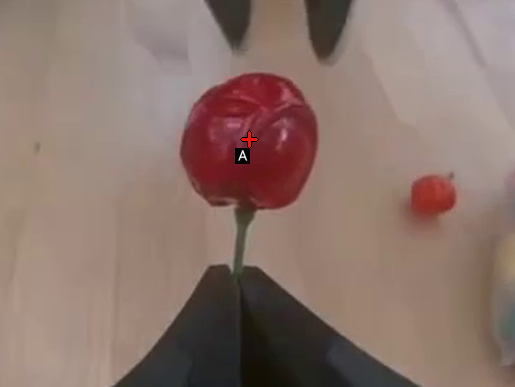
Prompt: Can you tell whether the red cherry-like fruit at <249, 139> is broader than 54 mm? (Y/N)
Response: N

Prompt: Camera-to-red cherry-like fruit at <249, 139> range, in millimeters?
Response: roughly 96 mm

